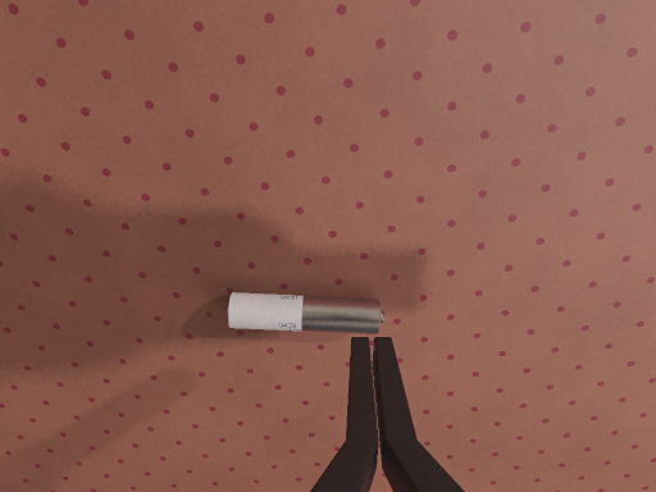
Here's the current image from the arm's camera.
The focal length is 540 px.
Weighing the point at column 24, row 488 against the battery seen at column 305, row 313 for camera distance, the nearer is the battery seen at column 305, row 313.
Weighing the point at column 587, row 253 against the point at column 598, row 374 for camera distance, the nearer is the point at column 587, row 253.
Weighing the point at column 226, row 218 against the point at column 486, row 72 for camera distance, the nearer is the point at column 486, row 72.
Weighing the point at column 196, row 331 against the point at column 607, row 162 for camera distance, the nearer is the point at column 607, row 162.
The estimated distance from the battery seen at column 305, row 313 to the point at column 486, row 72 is 79 millimeters.
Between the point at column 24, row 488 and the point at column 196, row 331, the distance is 114 millimeters.
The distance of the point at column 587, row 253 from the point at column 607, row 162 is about 28 millimeters.
